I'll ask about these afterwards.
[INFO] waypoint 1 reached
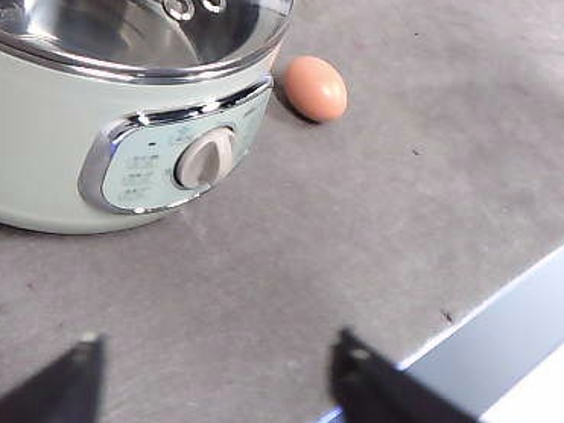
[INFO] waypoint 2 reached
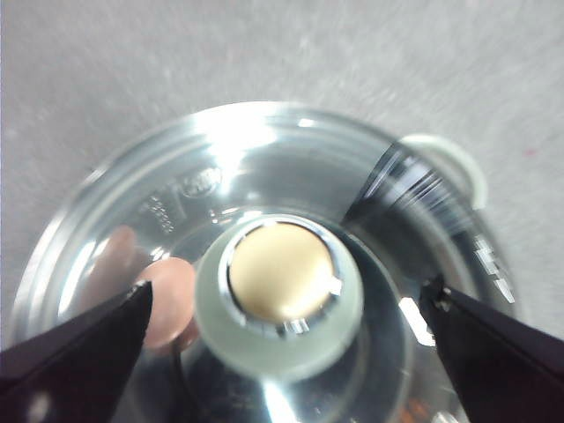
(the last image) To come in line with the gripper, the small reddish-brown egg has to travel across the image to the right.
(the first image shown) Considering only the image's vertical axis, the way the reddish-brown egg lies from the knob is up.
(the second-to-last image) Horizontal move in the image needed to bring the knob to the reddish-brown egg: right.
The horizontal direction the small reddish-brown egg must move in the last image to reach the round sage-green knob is right.
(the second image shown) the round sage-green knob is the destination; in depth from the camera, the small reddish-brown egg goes closer
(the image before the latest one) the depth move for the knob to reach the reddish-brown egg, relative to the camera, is farther
